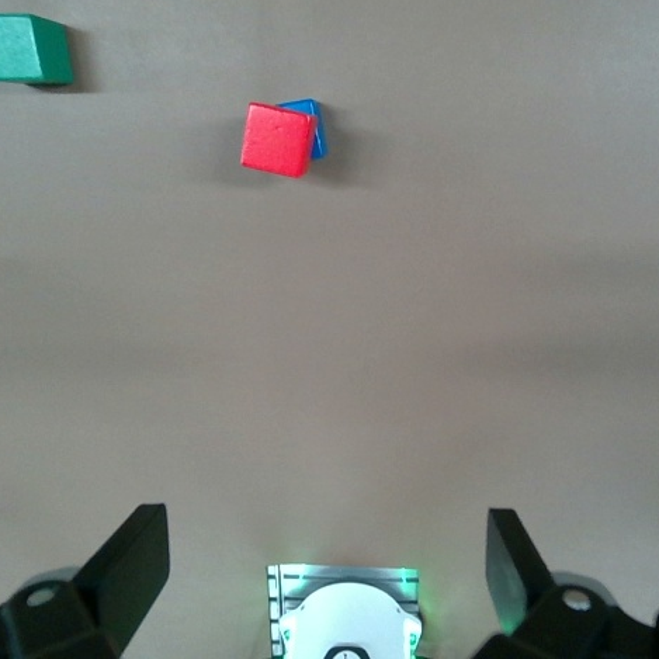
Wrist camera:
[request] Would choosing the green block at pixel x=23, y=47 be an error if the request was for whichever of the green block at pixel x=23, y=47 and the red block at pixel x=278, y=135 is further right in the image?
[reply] yes
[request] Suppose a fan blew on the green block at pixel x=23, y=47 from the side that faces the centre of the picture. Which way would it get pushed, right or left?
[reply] left
